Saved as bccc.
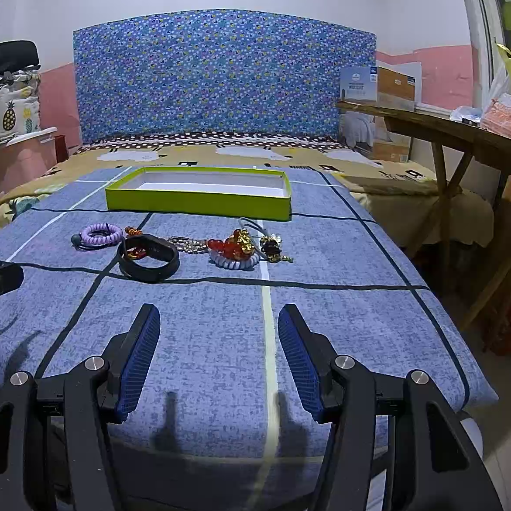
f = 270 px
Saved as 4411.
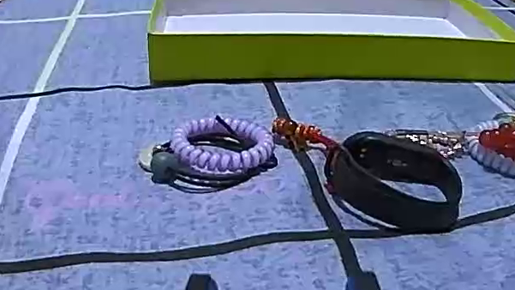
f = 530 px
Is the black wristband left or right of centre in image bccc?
left
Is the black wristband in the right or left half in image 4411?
right
